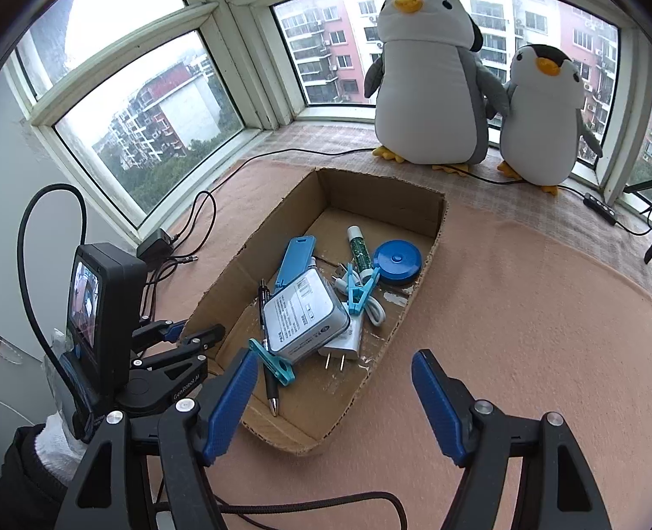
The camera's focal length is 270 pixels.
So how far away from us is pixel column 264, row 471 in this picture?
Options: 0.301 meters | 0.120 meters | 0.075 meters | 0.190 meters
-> 0.190 meters
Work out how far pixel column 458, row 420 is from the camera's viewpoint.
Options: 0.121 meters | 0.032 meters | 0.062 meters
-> 0.062 meters
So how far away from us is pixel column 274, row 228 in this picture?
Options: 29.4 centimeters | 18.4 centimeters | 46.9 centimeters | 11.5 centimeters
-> 29.4 centimeters
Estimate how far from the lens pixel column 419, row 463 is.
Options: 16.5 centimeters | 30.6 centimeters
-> 16.5 centimeters
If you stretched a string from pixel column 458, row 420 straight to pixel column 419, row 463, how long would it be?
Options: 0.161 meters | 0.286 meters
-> 0.161 meters
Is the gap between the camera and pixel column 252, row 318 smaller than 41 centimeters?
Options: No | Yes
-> Yes
